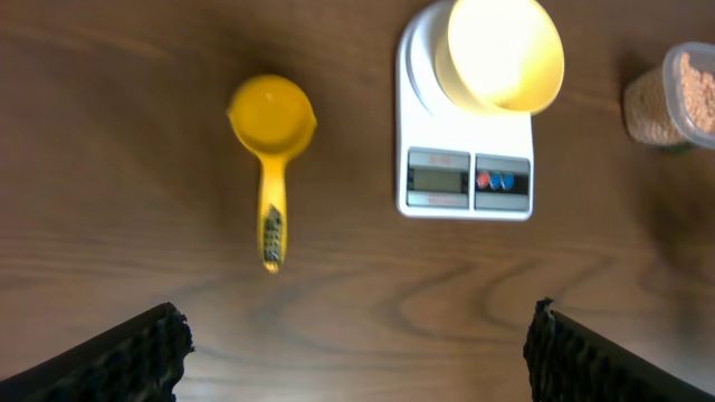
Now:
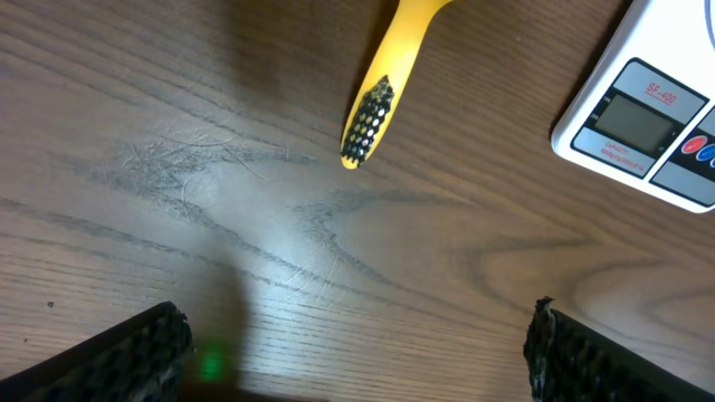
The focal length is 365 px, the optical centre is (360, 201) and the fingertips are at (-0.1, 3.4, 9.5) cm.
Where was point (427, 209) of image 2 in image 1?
[339, 283]
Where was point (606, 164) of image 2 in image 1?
[438, 208]
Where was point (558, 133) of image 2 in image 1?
[397, 201]
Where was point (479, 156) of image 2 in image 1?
[356, 234]
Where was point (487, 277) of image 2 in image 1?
[410, 321]
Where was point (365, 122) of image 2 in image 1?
[271, 235]
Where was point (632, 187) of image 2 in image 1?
[468, 216]
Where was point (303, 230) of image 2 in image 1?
[259, 329]
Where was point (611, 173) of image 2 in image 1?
[446, 212]
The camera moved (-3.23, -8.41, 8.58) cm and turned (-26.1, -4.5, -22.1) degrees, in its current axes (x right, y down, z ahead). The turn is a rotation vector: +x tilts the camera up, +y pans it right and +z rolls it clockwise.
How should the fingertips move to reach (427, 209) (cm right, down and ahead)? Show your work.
In image 1: (339, 283)
Lens distortion: small
Without the rotation = (339, 283) rotated by (26.1, 4.5, 22.1) degrees = (370, 109)
Parallax in y = 109 - 209 = -100 px
Pixels from centre = 109 - 201 = -92 px
Depth = (focal length * move down - pixels from centre * move ahead) / parallax = (365 * (-8.41) - (-92) * 8.58) / (-100) = (-3069.65 - (-789.36)) / (-100) = -2280.29 / (-100) = 22.8 cm
Right of the camera = (x - centre x) * depth / focal length = (427 - 360) * 22.8 / 365 = 4.2 cm
Down from the camera = (y - centre y) * depth / focal length = (209 - 201) * 22.8 / 365 = 0.5 cm
Offset = (right, down, depth) - fingertips = (4.2, 0.5, 22.8) - (-0.1, 3.4, 9.5) = (4.3, -2.9, 13.3) cm
If I closed now, would that point be between the fingertips? no
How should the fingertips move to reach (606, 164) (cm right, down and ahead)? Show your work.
In image 1: (438, 208)
Lens distortion: small
Without the rotation = (438, 208) rotated by (26.1, 4.5, 22.1) degrees = (501, 74)
Parallax in x = 501 - 606 = -105 px
Pixels from centre = 501 - 360 = 141 px
Depth = (focal length * move right - pixels from centre * move ahead) / parallax = (365 * (-3.23) - 141 * 8.58) / (-105) = (-1178.95 - 1209.78) / (-105) = -2388.73 / (-105) = 22.7 cm
Right of the camera: about 15.5 cm
Down from the camera: about -2.4 cm
Offset = (right, down, depth) - fingertips = (15.5, -2.4, 22.7) - (-0.1, 3.4, 9.5) = (15.6, -5.8, 13.2) cm
If I closed now, would that point be between the fingertips? no
